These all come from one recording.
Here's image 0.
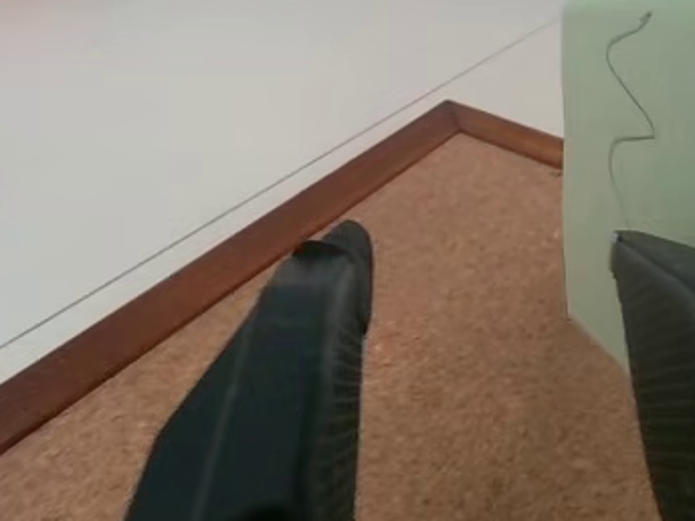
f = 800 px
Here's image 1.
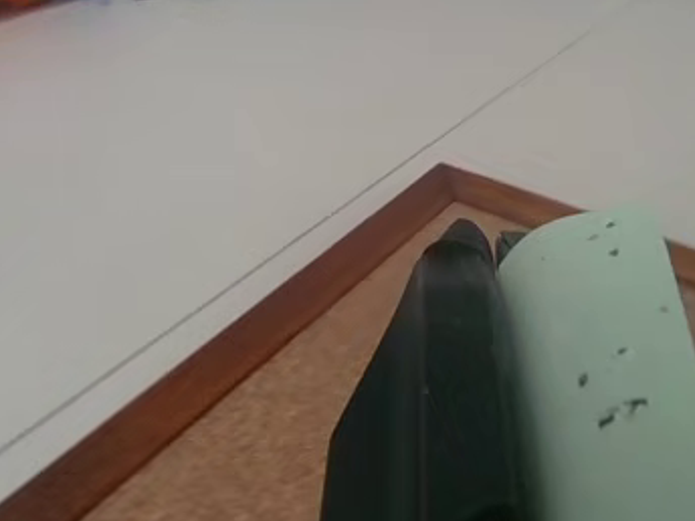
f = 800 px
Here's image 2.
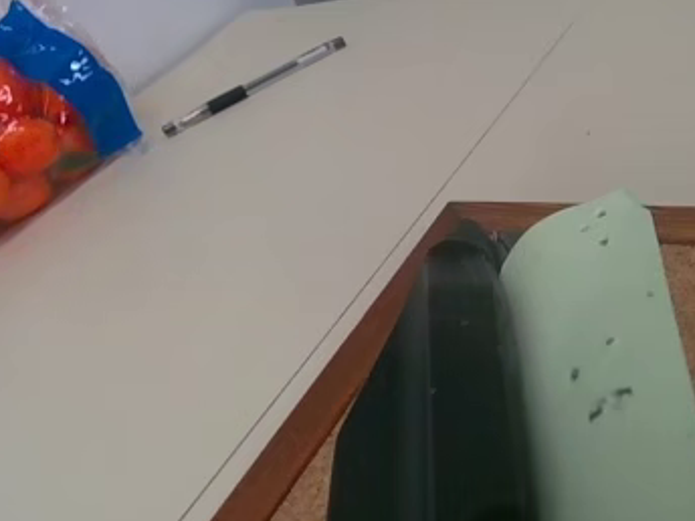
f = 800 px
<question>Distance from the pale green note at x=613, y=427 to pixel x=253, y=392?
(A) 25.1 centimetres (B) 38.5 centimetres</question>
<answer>A</answer>
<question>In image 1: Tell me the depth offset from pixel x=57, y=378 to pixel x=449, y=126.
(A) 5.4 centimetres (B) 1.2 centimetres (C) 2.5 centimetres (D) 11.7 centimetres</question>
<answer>D</answer>
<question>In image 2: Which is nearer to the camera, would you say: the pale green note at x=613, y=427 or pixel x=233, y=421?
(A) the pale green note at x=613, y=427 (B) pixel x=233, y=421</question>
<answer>A</answer>
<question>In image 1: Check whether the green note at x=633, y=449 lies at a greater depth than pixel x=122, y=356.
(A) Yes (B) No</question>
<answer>B</answer>
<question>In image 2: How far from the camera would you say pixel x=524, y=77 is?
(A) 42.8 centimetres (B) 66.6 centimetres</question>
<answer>A</answer>
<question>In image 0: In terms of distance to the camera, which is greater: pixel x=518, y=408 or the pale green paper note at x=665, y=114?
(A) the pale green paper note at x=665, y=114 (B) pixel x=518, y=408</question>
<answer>B</answer>
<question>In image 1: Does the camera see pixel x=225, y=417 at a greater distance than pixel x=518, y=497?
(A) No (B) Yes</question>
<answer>B</answer>
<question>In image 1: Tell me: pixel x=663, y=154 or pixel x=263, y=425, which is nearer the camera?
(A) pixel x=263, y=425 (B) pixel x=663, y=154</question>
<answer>A</answer>
